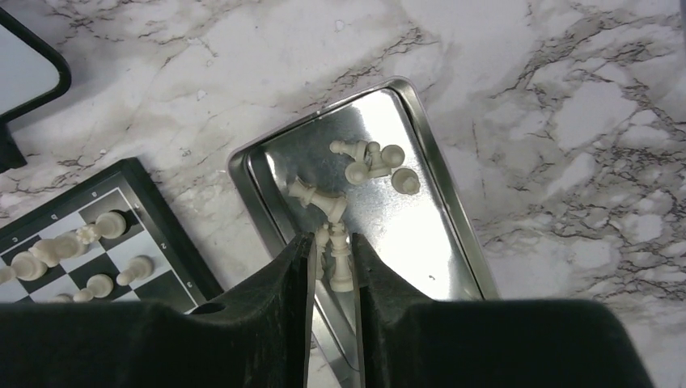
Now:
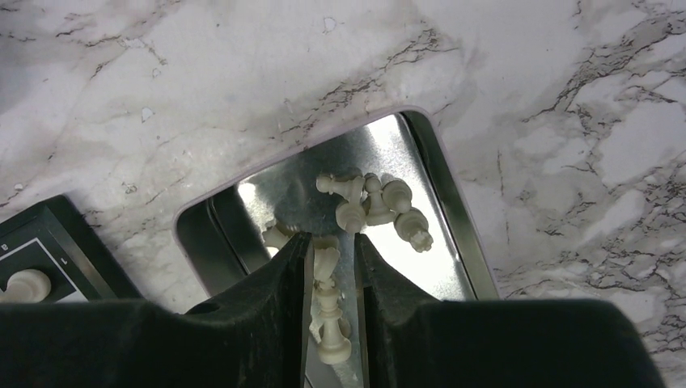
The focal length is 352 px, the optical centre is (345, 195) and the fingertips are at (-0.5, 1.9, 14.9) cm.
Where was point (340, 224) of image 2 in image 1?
[349, 178]
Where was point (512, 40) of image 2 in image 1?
[479, 34]
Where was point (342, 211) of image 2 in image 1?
[350, 168]
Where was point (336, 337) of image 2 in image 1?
[346, 270]
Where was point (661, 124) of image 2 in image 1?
[602, 99]
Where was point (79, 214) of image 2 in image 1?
[146, 173]
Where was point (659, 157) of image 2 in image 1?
[603, 126]
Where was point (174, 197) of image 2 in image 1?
[219, 159]
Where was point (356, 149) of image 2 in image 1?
[360, 120]
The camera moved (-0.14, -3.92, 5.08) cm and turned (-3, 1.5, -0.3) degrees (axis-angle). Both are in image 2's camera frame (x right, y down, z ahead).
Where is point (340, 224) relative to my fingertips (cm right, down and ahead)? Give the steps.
Same point in image 1: (349, 178)
Lens distortion: small
With the camera's turn undone = (349, 178) rotated by (3, -1.5, 0.3) degrees = (340, 159)
Parallax in y = 159 - 224 = -65 px
Pixels from centre = 159 - 195 = -36 px
Depth = (focal length · move down - pixels from centre · move ahead) / parallax = (352 · (-3.92) - (-36) · 5.08) / (-65) = (-1379.84 - (-182.88)) / (-65) = -1196.96 / (-65) = 18.4 cm
Right of the camera = (x - centre x) · depth / focal length = (340 - 345) · 18.4 / 352 = -0.3 cm
Down from the camera = (y - centre y) · depth / focal length = (224 - 195) · 18.4 / 352 = 1.5 cm
Offset = (right, down, depth) - fingertips = (-0.3, 1.5, 18.4) - (-0.5, 1.9, 14.9) = (0.2, -0.4, 3.5) cm
Is that point where the fingertips would close? no
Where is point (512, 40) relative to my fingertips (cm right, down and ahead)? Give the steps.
Same point in image 1: (479, 34)
Lens distortion: small
With the camera's turn undone = (479, 34) rotated by (3, -1.5, 0.3) degrees = (473, 14)
Parallax in x = 473 - 512 = -39 px
Pixels from centre = 473 - 345 = 128 px
Depth = (focal length · move right - pixels from centre · move ahead) / parallax = (352 · (-0.14) - 128 · 5.08) / (-39) = (-49.28 - 650.24) / (-39) = -699.52 / (-39) = 17.9 cm
Right of the camera ≈ 8.6 cm
Down from the camera ≈ -8.0 cm
Offset = (right, down, depth) - fingertips = (8.6, -8.0, 17.9) - (-0.5, 1.9, 14.9) = (9.1, -9.9, 3.0) cm
Is that point where the fingertips would close? no
